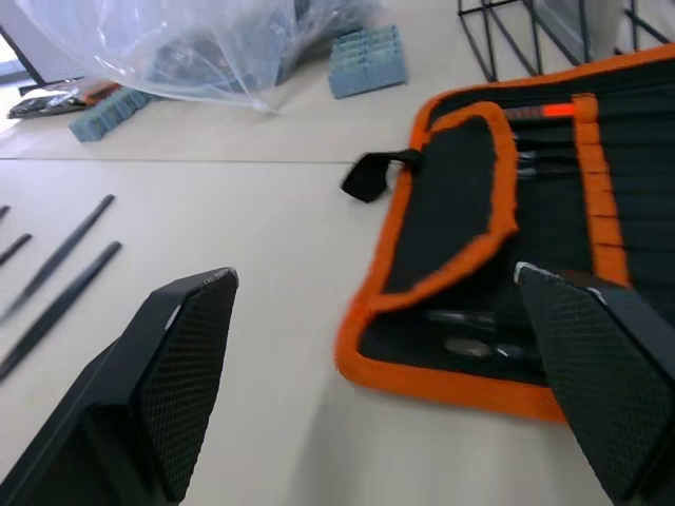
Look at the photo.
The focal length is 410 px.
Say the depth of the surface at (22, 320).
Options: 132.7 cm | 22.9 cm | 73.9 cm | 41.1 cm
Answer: 22.9 cm
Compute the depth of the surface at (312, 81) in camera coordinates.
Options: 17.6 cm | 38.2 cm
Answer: 38.2 cm
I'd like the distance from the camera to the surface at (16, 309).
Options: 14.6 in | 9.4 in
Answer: 9.4 in
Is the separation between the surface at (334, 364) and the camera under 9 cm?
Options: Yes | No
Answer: No
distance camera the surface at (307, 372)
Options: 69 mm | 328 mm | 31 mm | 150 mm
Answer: 150 mm
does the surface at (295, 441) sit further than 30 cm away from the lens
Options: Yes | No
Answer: No
